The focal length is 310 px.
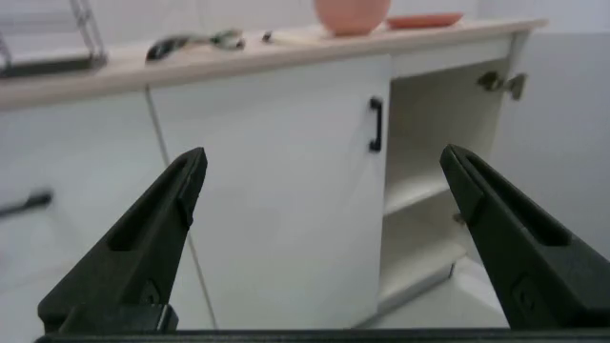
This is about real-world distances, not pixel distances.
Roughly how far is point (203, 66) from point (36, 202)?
0.853 ft

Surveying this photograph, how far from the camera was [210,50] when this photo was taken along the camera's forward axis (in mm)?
478

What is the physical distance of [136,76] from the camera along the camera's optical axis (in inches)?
14.55

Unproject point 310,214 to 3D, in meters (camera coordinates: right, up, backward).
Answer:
(0.013, -0.076, -0.595)

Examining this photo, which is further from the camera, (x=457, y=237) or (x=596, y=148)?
(x=457, y=237)

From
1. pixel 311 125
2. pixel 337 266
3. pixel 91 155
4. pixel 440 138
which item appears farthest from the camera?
pixel 440 138

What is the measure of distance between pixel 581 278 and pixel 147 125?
0.438 metres

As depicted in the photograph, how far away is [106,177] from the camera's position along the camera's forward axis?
40.8cm

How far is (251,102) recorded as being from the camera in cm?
45.6

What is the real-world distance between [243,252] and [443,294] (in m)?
0.733

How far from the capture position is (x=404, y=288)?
2.800 ft

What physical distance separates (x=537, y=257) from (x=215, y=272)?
0.533 m

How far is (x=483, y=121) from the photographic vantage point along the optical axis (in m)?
0.818

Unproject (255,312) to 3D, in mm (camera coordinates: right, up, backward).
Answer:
(-97, -279, -626)

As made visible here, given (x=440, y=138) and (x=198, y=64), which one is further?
(x=440, y=138)

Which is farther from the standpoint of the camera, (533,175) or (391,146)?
(391,146)

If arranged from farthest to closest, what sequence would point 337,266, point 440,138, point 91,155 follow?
point 440,138 → point 337,266 → point 91,155

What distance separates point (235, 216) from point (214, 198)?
5.2cm

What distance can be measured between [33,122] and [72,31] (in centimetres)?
59.3

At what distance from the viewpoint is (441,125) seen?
939mm

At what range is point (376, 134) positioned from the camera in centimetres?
59.9

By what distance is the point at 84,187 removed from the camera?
0.401m

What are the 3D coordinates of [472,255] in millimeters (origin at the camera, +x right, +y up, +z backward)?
(525, -252, -959)
